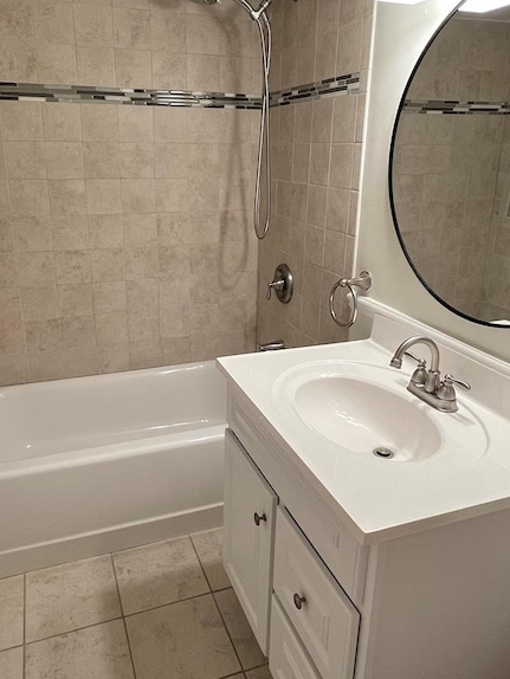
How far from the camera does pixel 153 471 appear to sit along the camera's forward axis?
197 centimetres

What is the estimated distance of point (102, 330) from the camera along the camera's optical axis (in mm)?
2479

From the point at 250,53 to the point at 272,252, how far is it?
2.96 feet

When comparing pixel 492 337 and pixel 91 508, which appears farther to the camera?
pixel 91 508

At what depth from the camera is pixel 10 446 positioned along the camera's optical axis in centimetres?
235

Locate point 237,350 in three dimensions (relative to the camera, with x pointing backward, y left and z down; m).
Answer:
(-2.80, 0.10, 0.06)

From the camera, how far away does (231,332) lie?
2.75 meters

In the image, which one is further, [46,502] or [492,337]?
[46,502]

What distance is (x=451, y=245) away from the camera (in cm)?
138

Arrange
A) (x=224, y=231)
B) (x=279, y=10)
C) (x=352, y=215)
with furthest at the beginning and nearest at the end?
(x=224, y=231) → (x=279, y=10) → (x=352, y=215)

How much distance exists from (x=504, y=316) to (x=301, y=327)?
1095mm

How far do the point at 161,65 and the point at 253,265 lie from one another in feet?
3.34

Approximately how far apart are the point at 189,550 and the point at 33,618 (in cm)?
57

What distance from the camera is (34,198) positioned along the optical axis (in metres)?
2.17

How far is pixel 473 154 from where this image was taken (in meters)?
1.27

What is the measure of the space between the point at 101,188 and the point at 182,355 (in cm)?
93

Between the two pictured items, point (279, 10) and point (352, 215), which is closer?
point (352, 215)

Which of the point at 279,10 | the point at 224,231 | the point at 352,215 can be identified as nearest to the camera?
the point at 352,215

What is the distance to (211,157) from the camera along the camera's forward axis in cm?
238

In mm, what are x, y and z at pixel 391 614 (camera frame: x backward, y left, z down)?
(-959, -242, 488)

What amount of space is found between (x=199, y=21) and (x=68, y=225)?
1057 millimetres

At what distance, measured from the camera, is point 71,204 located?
7.32ft

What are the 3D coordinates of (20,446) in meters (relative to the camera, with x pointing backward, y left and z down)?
(-2.38, 1.08, 0.49)
